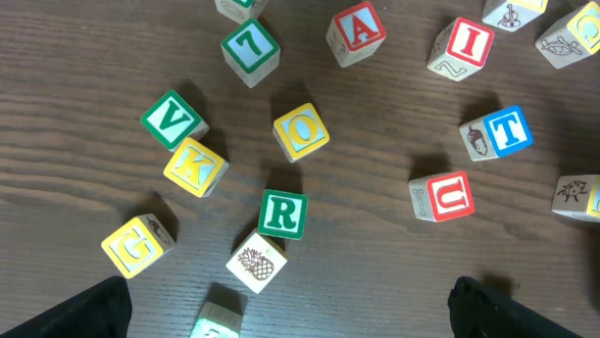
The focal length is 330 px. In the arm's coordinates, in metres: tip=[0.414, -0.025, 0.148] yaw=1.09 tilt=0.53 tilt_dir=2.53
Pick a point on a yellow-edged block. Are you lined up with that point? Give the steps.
Yellow-edged block: at (301, 134)
Spot straight below the gripper: (270, 242)
Gap right in the picture ≈ 0.019 m
Gap up in the picture ≈ 0.073 m
Picture right, in the arm's axes = (cos(yaw), sin(yaw)) = (cos(1.09), sin(1.09)) = (0.462, 0.887)
Picture up, in the arm's axes = (-sin(yaw), cos(yaw)) = (-0.887, 0.462)
Move = gap right · picture right + gap up · picture up = 0.019 · (0.462, 0.887) + 0.073 · (-0.887, 0.462) = (-0.056, 0.051) m
Target = tip + move = (0.414, -0.025) + (-0.056, 0.051) = (0.358, 0.026) m
Length of the move = √((-0.056)² + 0.051²) = 0.076 m
Lined up (within 0.02 m)? 0.076 ≥ 0.02, so no
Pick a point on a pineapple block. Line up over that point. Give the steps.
Pineapple block: at (258, 259)
Spot straight below the gripper: (270, 242)
Gap right in the picture ≈ -0.008 m
Gap up in the picture ≈ -0.011 m
Picture right, in the arm's axes = (cos(yaw), sin(yaw)) = (cos(1.09), sin(1.09)) = (0.462, 0.887)
Picture up, in the arm's axes = (-sin(yaw), cos(yaw)) = (-0.887, 0.462)
Move = gap right · picture right + gap up · picture up = -0.008 · (0.462, 0.887) + (-0.011) · (-0.887, 0.462) = (0.006, -0.012) m
Target = tip + move = (0.414, -0.025) + (0.006, -0.012) = (0.420, -0.037) m
Length of the move = √(0.006² + (-0.012)²) = 0.013 m
Lined up already (within 0.02 m)? 0.013 < 0.02, so yes
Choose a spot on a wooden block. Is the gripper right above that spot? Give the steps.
Wooden block: at (140, 241)
Spot straight below the gripper: (270, 242)
Gap right in the picture ≈ -0.085 m
Gap up in the picture ≈ 0.001 m
Picture right, in the arm's axes = (cos(yaw), sin(yaw)) = (cos(1.09), sin(1.09)) = (0.462, 0.887)
Picture up, in the arm's axes = (-sin(yaw), cos(yaw)) = (-0.887, 0.462)
Move = gap right · picture right + gap up · picture up = -0.085 · (0.462, 0.887) + 0.001 · (-0.887, 0.462) = (-0.040, -0.075) m
Target = tip + move = (0.414, -0.025) + (-0.040, -0.075) = (0.374, -0.100) m
Length of the move = √((-0.040)² + (-0.075)²) = 0.085 m
Lined up (within 0.02 m)? 0.085 ≥ 0.02, so no
